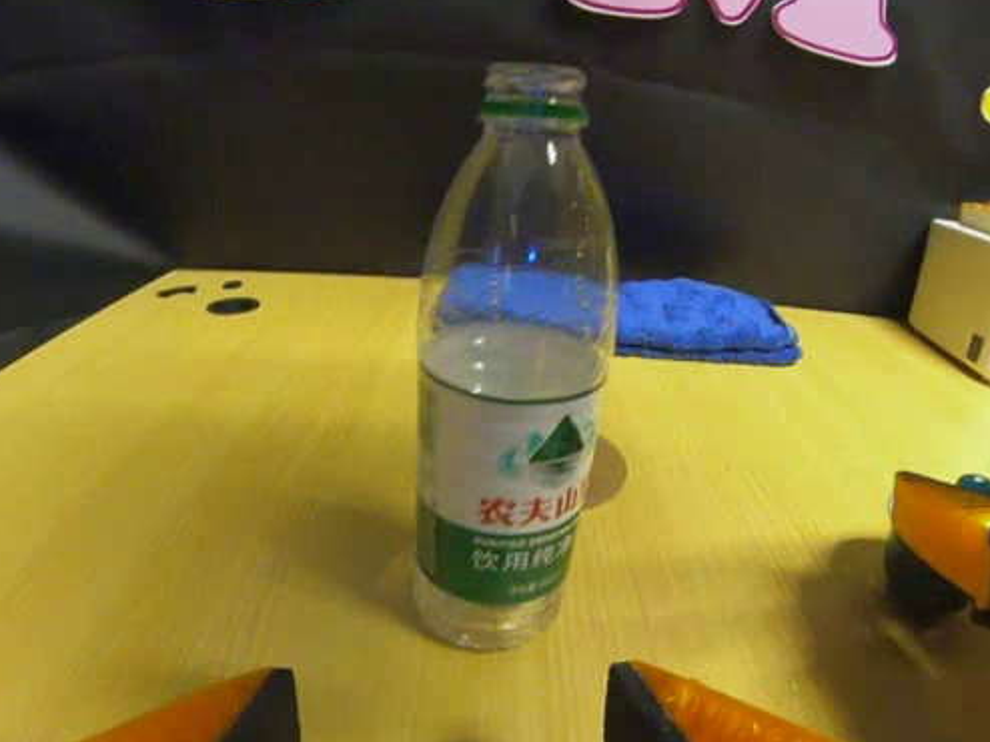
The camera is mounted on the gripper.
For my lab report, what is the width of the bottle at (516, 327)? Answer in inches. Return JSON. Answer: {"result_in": 2.2}
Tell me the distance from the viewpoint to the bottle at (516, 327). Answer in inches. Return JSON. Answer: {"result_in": 6.8}
